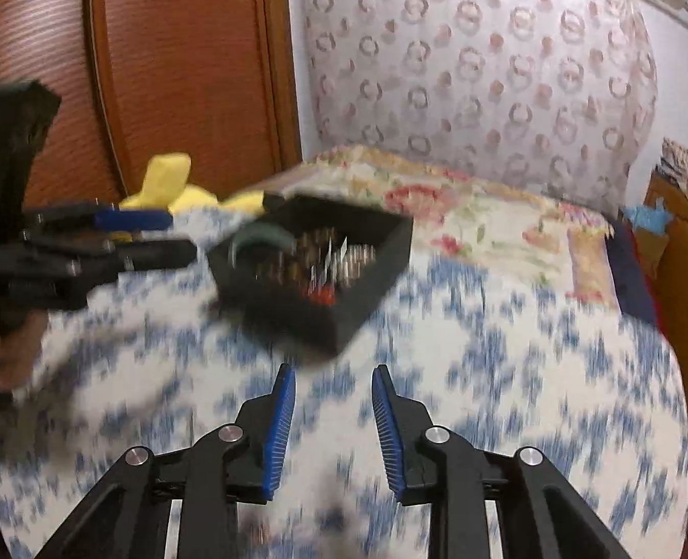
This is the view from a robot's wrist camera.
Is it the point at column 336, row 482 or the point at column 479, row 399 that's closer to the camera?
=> the point at column 336, row 482
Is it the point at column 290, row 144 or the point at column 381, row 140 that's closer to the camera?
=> the point at column 290, row 144
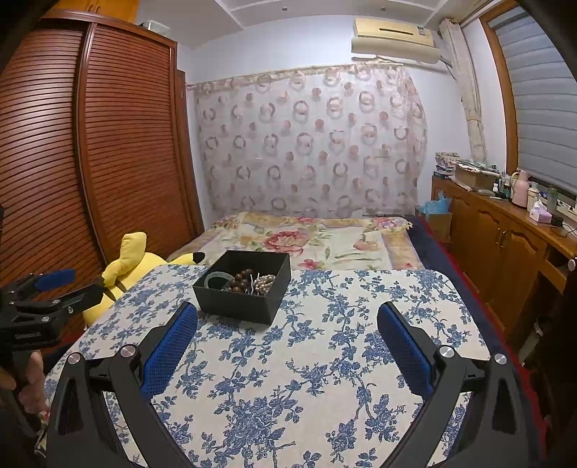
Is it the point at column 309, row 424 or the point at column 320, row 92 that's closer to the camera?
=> the point at column 309, row 424
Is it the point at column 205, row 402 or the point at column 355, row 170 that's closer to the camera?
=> the point at column 205, row 402
